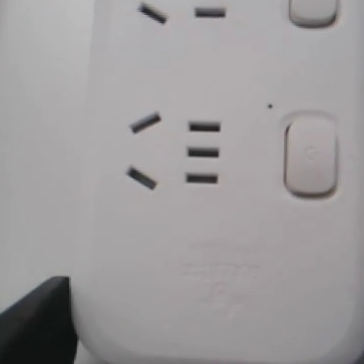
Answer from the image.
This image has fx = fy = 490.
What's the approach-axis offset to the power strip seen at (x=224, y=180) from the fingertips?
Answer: 6 mm
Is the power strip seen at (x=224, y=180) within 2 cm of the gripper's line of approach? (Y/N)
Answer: N
